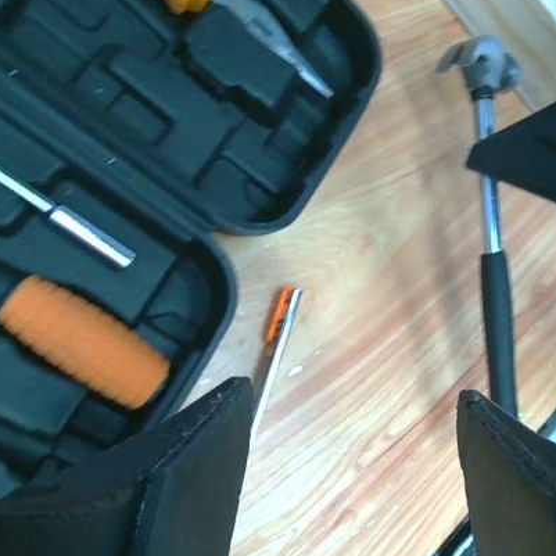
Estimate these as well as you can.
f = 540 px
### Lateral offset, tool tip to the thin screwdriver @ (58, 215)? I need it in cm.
left: 11.5 centimeters

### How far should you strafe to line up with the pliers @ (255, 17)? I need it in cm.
left: 5.1 centimeters

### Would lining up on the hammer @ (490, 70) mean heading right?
yes

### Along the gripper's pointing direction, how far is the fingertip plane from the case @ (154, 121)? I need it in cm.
about 13.1 centimeters

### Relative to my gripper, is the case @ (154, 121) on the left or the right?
left

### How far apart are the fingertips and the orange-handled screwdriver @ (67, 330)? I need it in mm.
about 116 millimeters

